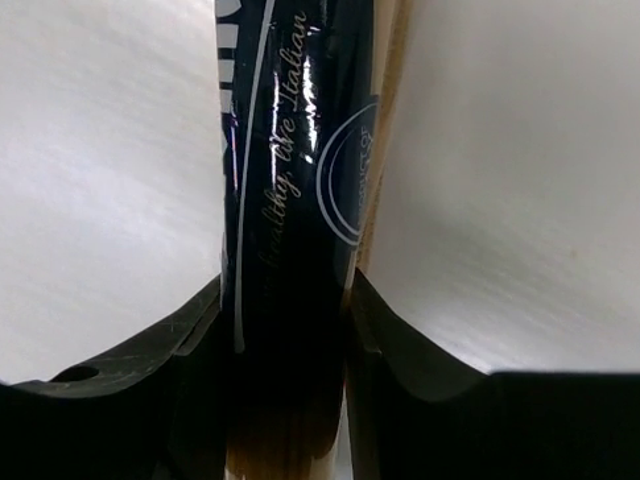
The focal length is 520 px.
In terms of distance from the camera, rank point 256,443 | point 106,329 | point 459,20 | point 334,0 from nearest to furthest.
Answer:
point 334,0, point 256,443, point 459,20, point 106,329

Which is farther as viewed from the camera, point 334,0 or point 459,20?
point 459,20

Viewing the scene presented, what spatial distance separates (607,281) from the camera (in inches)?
6.58

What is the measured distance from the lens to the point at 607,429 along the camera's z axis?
0.03 meters

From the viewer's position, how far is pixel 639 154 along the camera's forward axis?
152 millimetres

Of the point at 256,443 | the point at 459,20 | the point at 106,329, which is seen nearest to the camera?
the point at 256,443

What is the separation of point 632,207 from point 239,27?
0.432 ft

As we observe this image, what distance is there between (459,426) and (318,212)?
0.06 m

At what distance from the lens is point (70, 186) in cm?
16.2

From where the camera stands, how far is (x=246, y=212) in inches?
4.00

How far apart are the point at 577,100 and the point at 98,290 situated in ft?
0.53

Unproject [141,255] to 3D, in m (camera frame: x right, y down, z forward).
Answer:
(-0.058, 0.005, 0.169)

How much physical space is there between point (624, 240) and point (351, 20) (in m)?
0.12

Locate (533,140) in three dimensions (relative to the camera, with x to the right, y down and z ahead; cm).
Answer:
(6.3, -2.9, 15.1)

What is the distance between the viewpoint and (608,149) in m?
0.15

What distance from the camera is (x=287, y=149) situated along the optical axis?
0.317ft

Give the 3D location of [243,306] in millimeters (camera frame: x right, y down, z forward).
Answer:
(-16, 14, 108)

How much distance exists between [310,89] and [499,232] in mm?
94

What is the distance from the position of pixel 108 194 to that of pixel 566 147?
0.461 feet

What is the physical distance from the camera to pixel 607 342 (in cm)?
17.5

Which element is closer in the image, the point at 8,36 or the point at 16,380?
the point at 8,36

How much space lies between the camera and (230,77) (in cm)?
9.4
